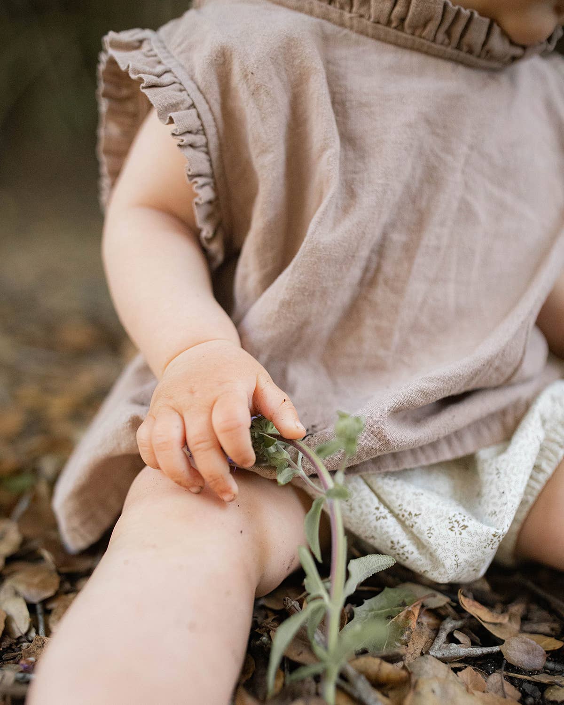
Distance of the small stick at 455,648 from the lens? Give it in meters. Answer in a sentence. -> It's about 0.392 m away.
